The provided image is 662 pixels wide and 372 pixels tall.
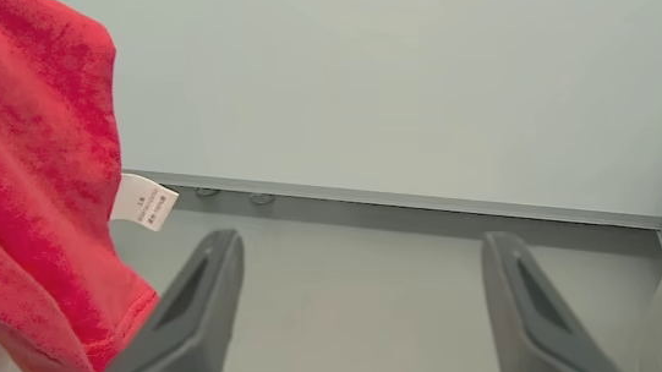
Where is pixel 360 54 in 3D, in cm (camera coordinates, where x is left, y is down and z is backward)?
(-3.4, -15.1, -69.5)

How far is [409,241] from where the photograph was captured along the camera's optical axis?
0.832 m

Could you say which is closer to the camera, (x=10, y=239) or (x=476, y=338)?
(x=10, y=239)

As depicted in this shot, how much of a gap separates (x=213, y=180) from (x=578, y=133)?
48.0 centimetres

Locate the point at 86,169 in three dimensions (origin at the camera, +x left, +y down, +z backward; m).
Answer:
(0.094, -0.006, -0.231)

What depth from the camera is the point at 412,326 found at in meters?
0.705

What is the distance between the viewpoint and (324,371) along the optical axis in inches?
25.88

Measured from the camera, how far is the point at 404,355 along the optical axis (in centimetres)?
66.9

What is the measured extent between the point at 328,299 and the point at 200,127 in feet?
0.925

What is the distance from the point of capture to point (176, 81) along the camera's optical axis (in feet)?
2.517

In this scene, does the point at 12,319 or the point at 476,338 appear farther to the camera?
the point at 476,338

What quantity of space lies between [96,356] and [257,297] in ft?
1.802

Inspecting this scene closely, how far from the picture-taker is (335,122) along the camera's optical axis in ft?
2.469

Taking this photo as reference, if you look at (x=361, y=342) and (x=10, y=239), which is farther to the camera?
(x=361, y=342)

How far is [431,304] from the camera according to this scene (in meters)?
0.734

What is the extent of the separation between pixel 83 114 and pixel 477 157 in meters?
0.569

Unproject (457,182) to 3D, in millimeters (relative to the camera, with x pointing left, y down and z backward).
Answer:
(-160, -3, -762)

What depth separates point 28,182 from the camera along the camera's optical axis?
206 mm

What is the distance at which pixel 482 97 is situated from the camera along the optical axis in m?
0.690

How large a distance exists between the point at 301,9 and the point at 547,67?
28.0cm

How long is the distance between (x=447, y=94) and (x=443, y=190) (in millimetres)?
135
